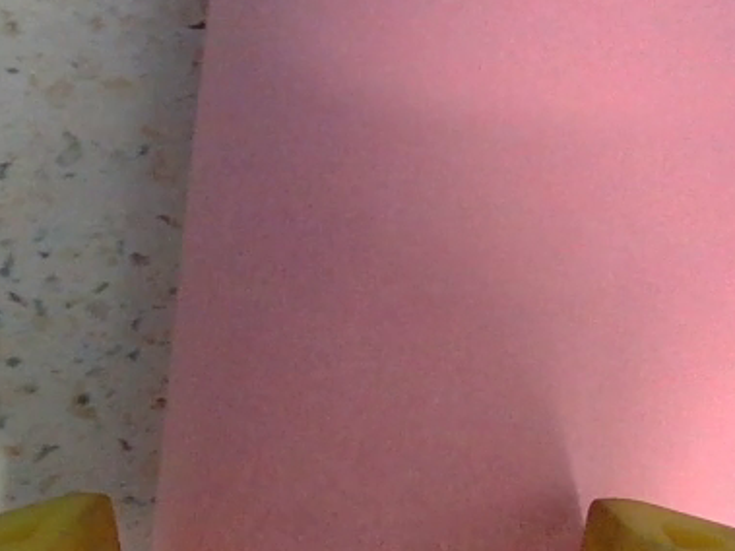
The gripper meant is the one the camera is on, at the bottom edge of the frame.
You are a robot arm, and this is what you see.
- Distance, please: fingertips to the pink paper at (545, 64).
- About 61mm.
